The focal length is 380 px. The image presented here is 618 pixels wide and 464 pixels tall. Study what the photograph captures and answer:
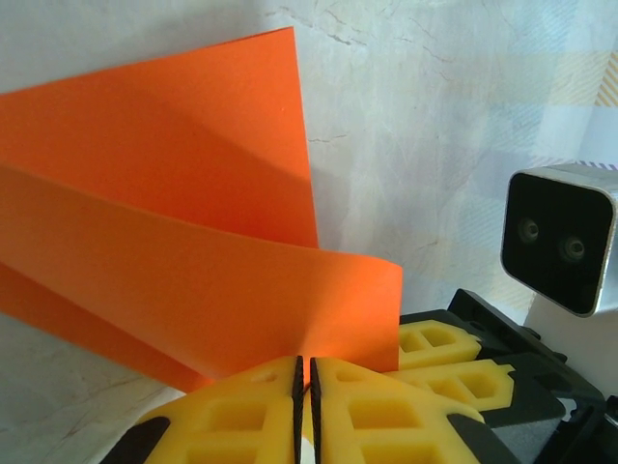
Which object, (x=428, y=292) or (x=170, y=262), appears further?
(x=428, y=292)

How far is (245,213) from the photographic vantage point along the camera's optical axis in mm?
85

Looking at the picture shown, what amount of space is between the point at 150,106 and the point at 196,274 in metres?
0.03

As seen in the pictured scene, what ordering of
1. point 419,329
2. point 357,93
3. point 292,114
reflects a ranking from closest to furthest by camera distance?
1. point 292,114
2. point 357,93
3. point 419,329

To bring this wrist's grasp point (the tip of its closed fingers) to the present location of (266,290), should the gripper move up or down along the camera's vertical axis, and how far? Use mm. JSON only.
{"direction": "up", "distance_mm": 24}

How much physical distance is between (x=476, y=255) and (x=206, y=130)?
0.24 m

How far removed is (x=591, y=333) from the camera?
5.09 inches

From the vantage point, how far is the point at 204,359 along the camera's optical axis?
7.6 cm

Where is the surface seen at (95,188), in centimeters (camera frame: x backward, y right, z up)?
(-6.0, -3.3, 0.7)

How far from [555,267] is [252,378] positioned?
0.354 feet

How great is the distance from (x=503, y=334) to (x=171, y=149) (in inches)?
5.45

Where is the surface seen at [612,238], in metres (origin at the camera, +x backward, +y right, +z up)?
(-0.107, 0.088, -0.001)

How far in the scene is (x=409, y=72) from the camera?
134mm

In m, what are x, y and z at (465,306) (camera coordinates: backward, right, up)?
(-0.166, 0.071, -0.032)

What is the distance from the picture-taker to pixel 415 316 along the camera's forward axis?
148 mm

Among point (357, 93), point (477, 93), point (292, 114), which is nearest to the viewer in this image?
point (292, 114)

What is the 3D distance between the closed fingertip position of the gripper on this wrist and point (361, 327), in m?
0.02

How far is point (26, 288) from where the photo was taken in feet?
0.20

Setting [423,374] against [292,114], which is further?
[423,374]

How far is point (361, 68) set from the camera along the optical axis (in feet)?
0.37

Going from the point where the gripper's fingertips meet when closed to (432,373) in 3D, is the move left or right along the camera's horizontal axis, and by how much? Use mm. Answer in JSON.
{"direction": "right", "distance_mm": 39}

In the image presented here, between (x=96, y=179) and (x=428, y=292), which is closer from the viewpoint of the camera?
(x=96, y=179)

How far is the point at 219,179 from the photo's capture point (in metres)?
0.08

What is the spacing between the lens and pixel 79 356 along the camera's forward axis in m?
0.07

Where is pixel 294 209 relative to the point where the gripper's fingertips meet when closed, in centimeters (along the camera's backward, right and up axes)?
(-0.4, -0.3, 4.1)

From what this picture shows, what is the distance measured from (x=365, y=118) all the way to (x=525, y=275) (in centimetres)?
8.3

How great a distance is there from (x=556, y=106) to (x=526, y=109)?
0.369 feet
